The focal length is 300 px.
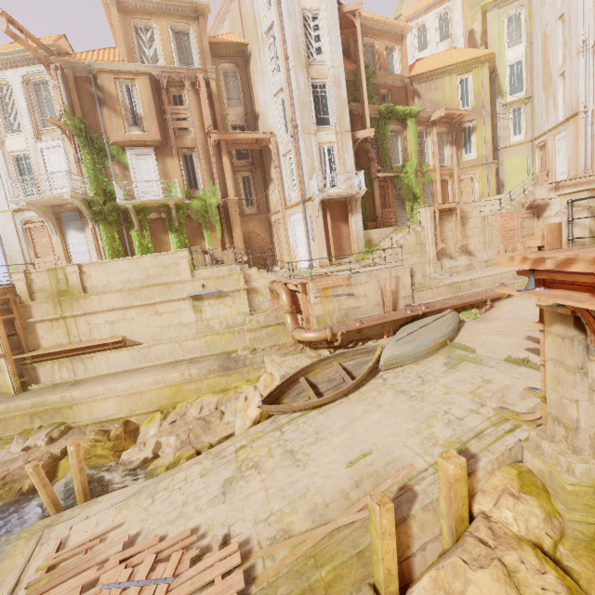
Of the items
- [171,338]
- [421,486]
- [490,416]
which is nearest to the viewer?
[421,486]

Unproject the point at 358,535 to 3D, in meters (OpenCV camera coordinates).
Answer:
(1.28, 5.03, 6.27)

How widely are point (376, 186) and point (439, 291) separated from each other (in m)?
10.1

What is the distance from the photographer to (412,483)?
23.0 feet

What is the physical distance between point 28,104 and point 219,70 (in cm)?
1230

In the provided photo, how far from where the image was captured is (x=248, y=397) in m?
12.8

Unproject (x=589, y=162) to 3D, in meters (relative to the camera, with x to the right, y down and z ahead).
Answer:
(20.78, -9.61, 21.14)

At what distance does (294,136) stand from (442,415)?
17.5 meters

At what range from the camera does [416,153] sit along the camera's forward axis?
24141mm

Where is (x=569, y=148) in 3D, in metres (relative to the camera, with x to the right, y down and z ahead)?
(20.25, -11.11, 22.16)

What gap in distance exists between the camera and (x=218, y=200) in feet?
67.8

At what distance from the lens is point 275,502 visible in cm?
775

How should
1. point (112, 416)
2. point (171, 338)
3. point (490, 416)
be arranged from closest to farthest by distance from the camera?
point (490, 416) → point (112, 416) → point (171, 338)

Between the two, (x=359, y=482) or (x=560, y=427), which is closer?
(x=560, y=427)

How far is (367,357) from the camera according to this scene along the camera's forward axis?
12.6 meters

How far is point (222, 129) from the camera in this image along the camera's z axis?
2041 cm

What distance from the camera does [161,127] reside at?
756 inches

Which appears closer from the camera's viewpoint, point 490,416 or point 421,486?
point 421,486

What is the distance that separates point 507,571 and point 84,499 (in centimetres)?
1228

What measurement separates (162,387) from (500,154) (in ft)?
110

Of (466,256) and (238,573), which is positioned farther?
(466,256)

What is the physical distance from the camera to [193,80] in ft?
64.8

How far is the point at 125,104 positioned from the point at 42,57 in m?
4.09
